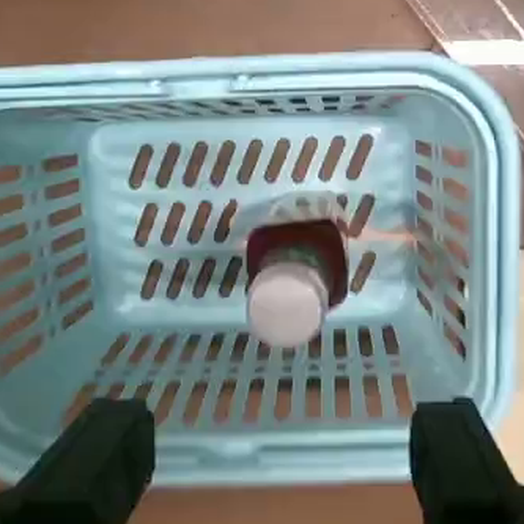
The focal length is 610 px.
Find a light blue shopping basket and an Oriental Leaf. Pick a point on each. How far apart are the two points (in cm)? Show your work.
Light blue shopping basket: at (491, 199), depth ≈ 31.4 cm
Oriental Leaf: at (290, 285), depth ≈ 29.7 cm
Offset in the image plane ≈ 11.1 cm
Depth offset = 31.4 - 29.7 = 1.7 cm
Total distance = √(offset in the image plane² + depth offset²) = √(11.1² + 1.7²) = 11.2 cm
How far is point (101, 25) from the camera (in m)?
0.470
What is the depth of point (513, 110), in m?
0.478
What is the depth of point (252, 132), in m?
0.482
